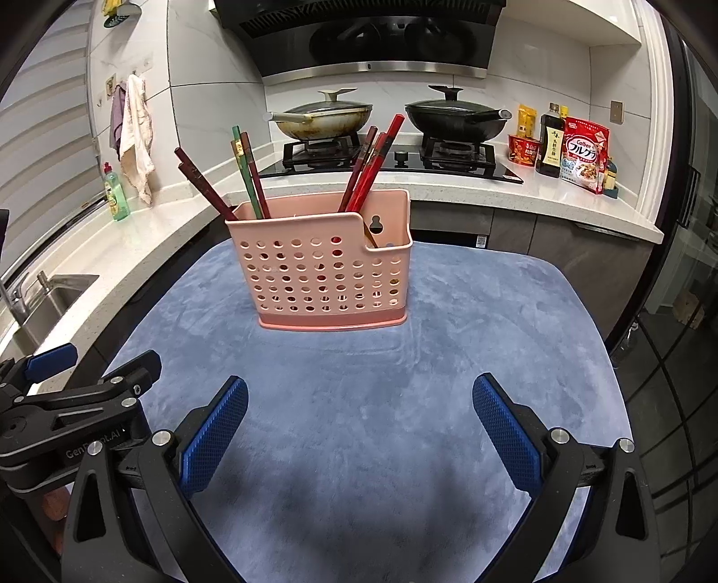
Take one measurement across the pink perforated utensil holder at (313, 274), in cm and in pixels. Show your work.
Physical size ≈ 15.9 cm
Edge pixels: (317, 193), (324, 330)
Size in pixels = √((324 - 317)² + (330 - 193)²) = 137 px
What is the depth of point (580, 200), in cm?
55.3
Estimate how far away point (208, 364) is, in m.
0.290
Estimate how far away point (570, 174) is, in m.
0.682
